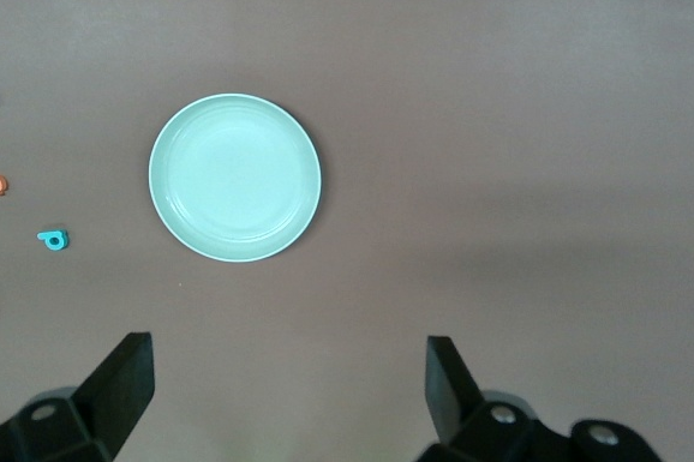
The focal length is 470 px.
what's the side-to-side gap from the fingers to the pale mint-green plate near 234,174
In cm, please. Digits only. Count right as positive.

-9.3

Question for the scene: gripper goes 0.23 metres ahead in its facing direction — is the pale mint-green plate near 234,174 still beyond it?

Yes

